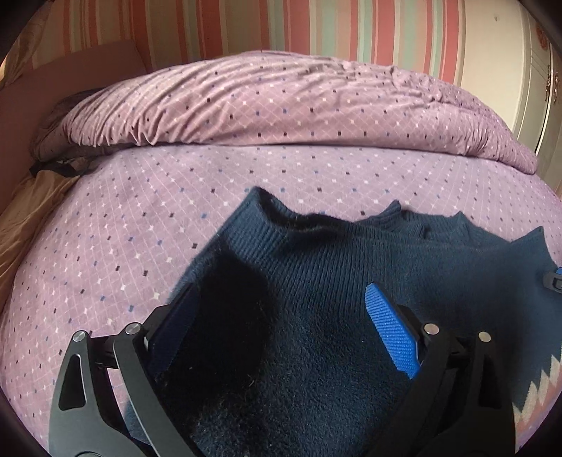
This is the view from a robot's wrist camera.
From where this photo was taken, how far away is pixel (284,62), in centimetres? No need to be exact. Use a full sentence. Pixel (284,62) has a depth from the camera of 41 centimetres.
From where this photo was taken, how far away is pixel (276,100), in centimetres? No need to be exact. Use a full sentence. Pixel (276,100) has a depth from the camera of 37 centimetres.
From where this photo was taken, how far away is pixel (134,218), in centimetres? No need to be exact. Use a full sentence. Pixel (134,218) has a depth from the camera of 28 centimetres.
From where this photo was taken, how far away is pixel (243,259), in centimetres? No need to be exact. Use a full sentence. Pixel (243,259) has a depth from the camera of 18 centimetres.
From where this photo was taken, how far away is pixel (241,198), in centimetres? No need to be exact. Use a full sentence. Pixel (241,198) has a depth from the camera of 30 centimetres.
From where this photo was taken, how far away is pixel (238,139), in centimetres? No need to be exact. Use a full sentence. Pixel (238,139) has a depth from the camera of 42 centimetres.
